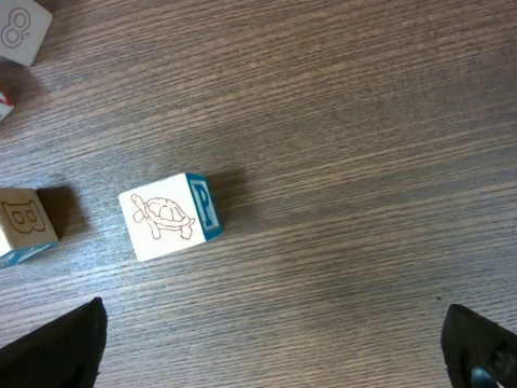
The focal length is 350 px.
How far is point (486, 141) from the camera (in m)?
0.159
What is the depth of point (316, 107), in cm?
16.6
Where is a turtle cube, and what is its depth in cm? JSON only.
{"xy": [168, 206], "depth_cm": 14.2}
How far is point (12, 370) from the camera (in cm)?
6.2
